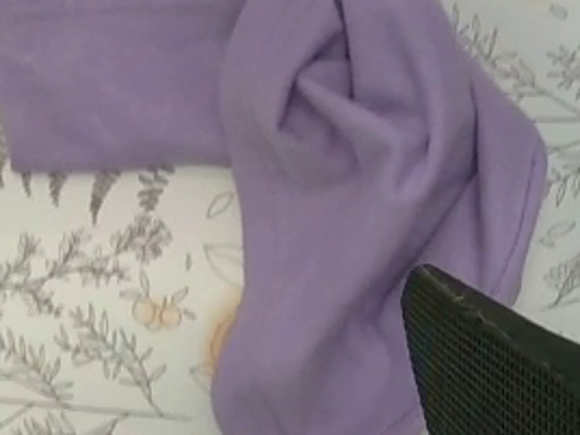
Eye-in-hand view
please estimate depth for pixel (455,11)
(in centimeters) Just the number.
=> 30.8
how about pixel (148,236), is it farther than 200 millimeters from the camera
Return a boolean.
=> True
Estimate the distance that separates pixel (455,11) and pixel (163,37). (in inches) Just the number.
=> 4.1
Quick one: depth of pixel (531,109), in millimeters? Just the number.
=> 304
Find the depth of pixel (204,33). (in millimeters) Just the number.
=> 298
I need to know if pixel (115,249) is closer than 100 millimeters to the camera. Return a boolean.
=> False
